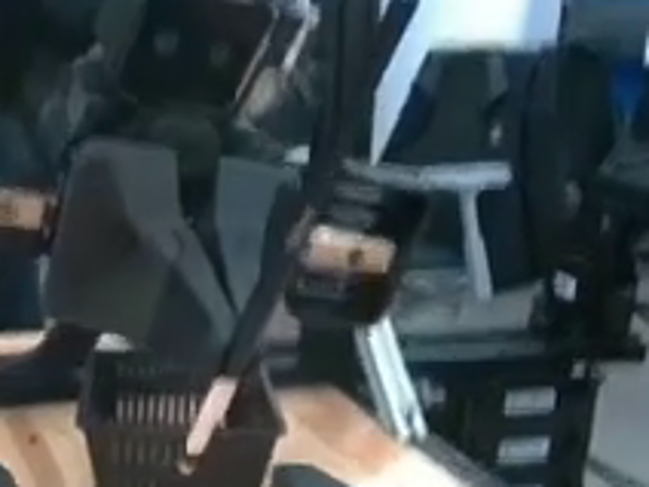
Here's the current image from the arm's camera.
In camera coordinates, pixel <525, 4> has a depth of 393.4cm.
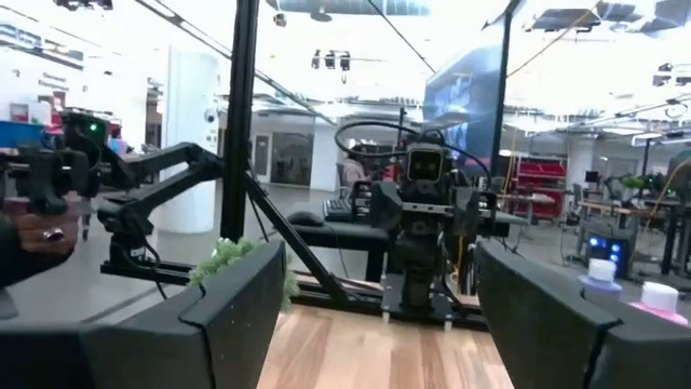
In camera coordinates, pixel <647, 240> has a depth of 399.9cm.
